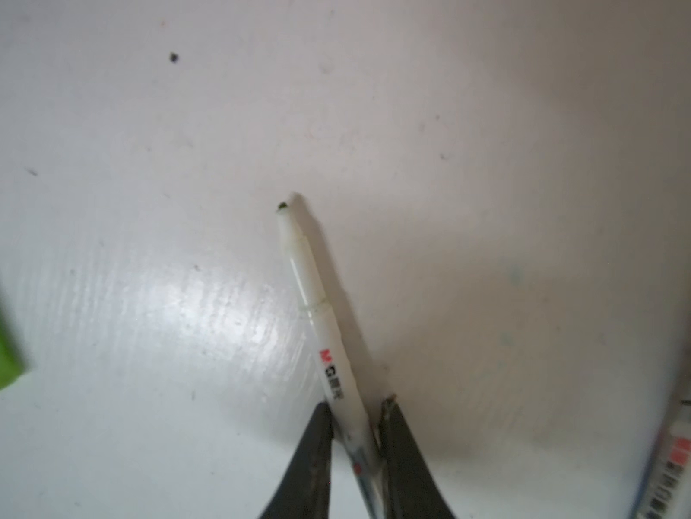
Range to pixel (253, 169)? 0.083 m.
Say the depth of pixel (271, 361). 0.096 m.
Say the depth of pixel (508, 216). 0.083 m.
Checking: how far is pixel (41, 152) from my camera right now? 0.085 m.
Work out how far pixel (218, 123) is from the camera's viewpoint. 0.081 m.
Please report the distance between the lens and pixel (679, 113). 0.075 m.
